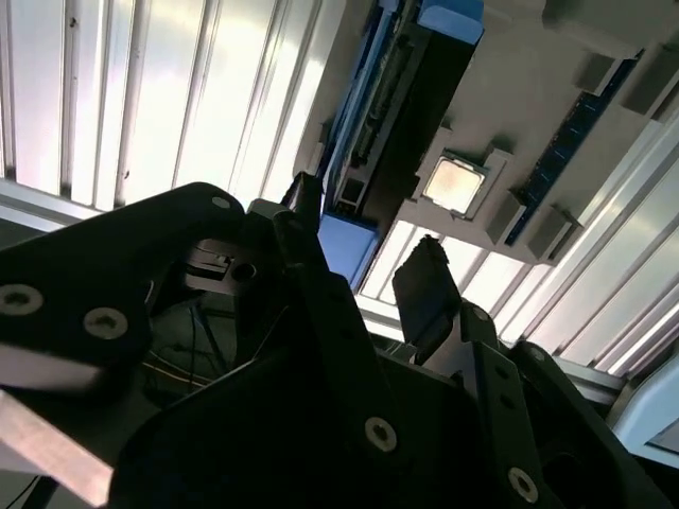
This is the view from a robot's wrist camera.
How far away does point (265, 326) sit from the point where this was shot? 9.7 centimeters
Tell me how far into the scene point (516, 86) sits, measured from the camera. 26.0 centimeters
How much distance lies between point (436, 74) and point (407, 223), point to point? 20.4 centimeters
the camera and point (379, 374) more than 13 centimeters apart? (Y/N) N
